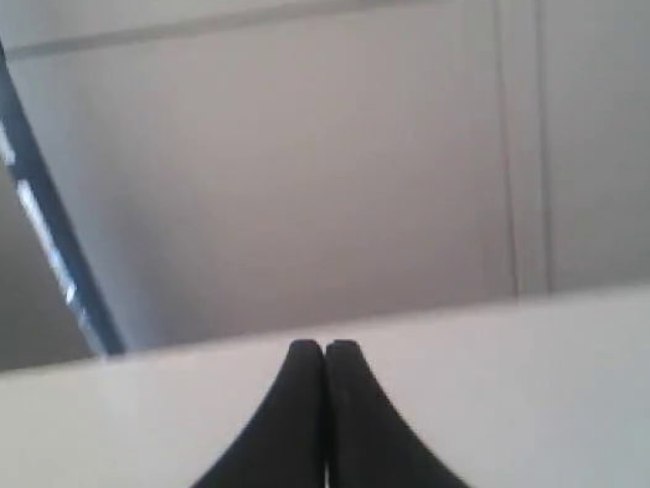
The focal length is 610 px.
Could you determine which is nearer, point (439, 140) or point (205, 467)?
point (205, 467)

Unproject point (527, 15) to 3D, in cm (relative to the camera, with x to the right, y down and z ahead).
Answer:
(25.8, -29.1, 77.9)

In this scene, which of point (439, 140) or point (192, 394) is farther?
point (439, 140)

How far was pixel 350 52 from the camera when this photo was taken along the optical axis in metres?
0.802

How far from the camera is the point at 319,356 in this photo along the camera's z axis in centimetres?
10.8

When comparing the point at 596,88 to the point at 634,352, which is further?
the point at 596,88

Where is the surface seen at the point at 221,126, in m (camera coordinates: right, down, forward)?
(-0.145, -0.164, 0.844)

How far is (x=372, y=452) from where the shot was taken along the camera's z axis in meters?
0.079

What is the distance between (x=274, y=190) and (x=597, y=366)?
0.486 metres

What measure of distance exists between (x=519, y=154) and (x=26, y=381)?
0.703 metres

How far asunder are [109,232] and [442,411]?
581 millimetres

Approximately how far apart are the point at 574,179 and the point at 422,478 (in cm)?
88.5

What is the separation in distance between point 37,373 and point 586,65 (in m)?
0.795

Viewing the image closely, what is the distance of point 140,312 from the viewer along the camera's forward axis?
986 millimetres

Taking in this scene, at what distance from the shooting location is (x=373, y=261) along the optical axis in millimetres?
942

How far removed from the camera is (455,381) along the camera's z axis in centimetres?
60.2

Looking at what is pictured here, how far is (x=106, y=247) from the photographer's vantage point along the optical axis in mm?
931

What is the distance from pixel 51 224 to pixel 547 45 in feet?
2.393

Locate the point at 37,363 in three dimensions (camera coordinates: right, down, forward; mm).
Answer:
(-456, 188, 977)

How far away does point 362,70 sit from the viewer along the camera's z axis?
2.663 feet

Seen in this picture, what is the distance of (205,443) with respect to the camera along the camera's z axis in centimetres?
59.0
